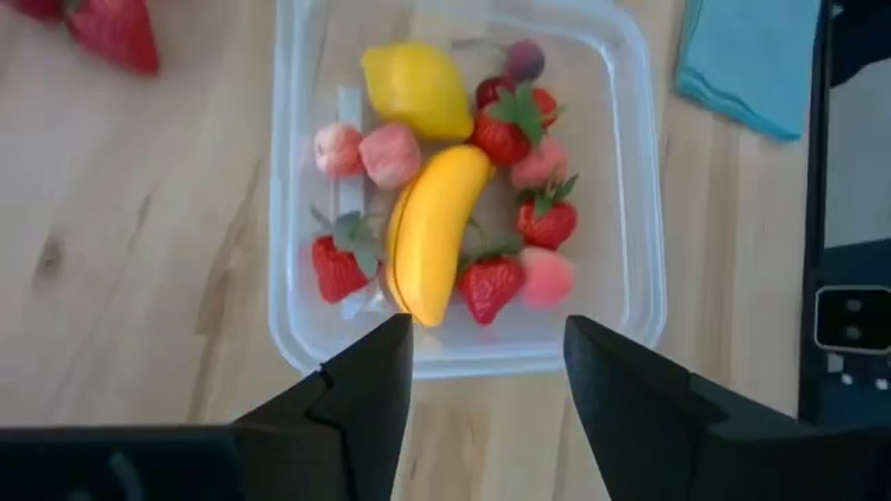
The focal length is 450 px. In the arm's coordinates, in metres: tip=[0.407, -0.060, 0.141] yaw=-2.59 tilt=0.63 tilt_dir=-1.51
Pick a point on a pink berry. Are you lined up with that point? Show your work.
Pink berry: pixel (338, 138)
Spot straight below the gripper: (386, 340)
Offset right in the picture ≈ -0.031 m
Offset up in the picture ≈ 0.092 m
Picture right, in the arm's axes = (cos(yaw), sin(yaw)) = (cos(-2.59), sin(-2.59)) = (-0.852, -0.524)
Picture up, in the arm's axes = (-sin(yaw), cos(yaw)) = (0.524, -0.852)
Move = offset right * picture right + offset up * picture up = -0.031 * (-0.852, -0.524) + 0.092 * (0.524, -0.852) = (0.075, -0.062) m
New position = tip + move = (0.407, -0.060) + (0.075, -0.062) = (0.482, -0.122) m
Length of the move = sqrt(0.075^2 + (-0.062)^2) = 0.097 m
Lined up (within 0.02 m)? 0.097 >= 0.02, so no
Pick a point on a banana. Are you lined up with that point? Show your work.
Banana: pixel (437, 201)
Spot straight below the gripper: (386, 340)
Offset right in the picture ≈ 0.015 m
Offset up in the picture ≈ 0.065 m
Picture right, in the arm's axes = (cos(yaw), sin(yaw)) = (cos(-2.59), sin(-2.59)) = (-0.852, -0.524)
Picture up, in the arm's axes = (-sin(yaw), cos(yaw)) = (0.524, -0.852)
Move = offset right * picture right + offset up * picture up = 0.015 * (-0.852, -0.524) + 0.065 * (0.524, -0.852) = (0.021, -0.063) m
New position = tip + move = (0.407, -0.060) + (0.021, -0.063) = (0.428, -0.123) m
Length of the move = sqrt(0.021^2 + (-0.063)^2) = 0.066 m
Lined up (within 0.02 m)? 0.066 >= 0.02, so no
